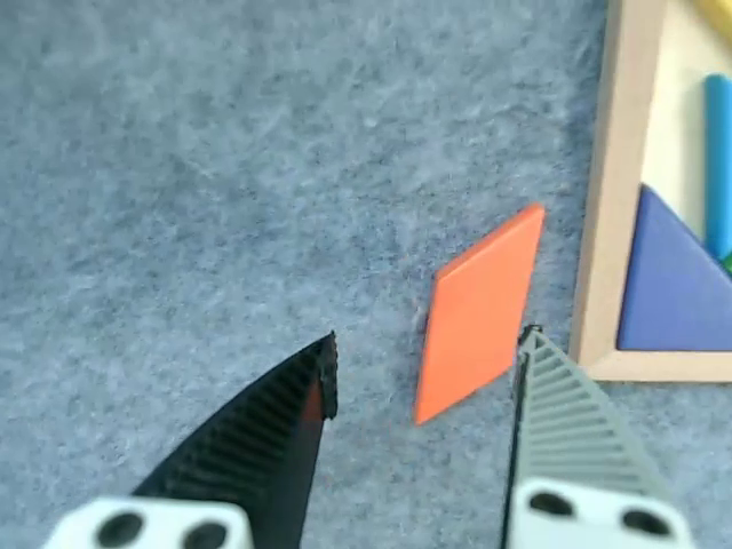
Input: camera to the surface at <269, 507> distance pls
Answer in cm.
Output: 8 centimeters
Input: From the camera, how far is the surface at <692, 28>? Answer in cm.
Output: 13 centimeters
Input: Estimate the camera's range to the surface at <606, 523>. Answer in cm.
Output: 7 centimeters
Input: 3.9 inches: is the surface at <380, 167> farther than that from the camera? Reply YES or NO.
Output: YES
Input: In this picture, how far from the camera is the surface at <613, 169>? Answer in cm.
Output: 13 centimeters
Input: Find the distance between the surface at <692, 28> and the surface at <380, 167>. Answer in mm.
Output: 85 millimeters
